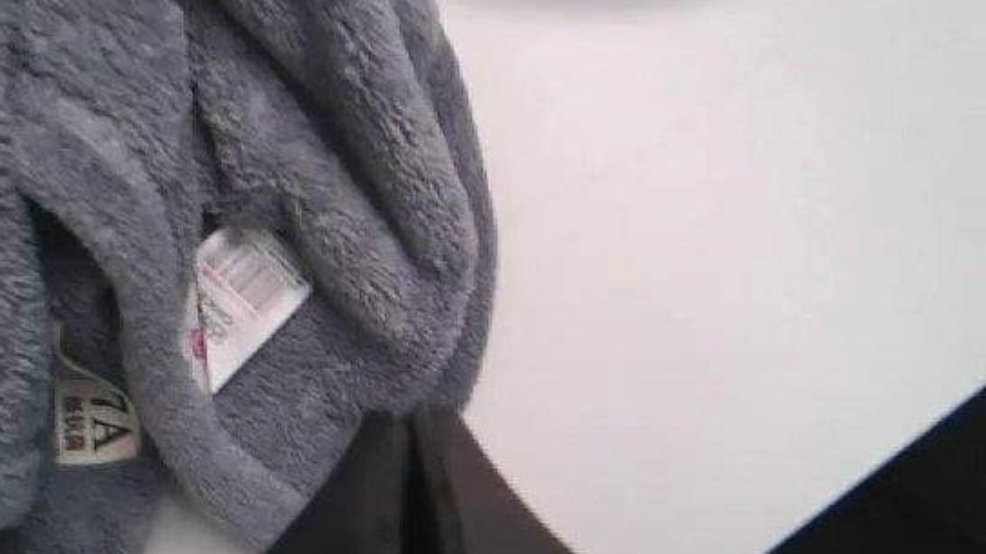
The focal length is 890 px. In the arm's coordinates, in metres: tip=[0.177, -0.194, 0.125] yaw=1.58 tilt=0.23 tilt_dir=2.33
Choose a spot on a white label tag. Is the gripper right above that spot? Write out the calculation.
White label tag: at (238, 302)
Where the gripper would land: (330, 303)
Gap right in the picture ≈ -0.024 m
Gap up in the picture ≈ -0.001 m
Picture right, in the arm's axes = (cos(yaw), sin(yaw)) = (cos(1.58), sin(1.58)) = (-0.009, 1.000)
Picture up, in the arm's axes = (-sin(yaw), cos(yaw)) = (-1.000, -0.009)
Move = gap right × picture right + gap up × picture up = -0.024 × (-0.009, 1.000) + (-0.001) × (-1.000, -0.009) = (0.001, -0.024) m
Target = tip + move = (0.177, -0.194) + (0.001, -0.024) = (0.178, -0.218) m
Length of the move = √(0.001² + (-0.024)²) = 0.024 m
Lined up (within 0.02 m)? 0.024 ≥ 0.02, so no
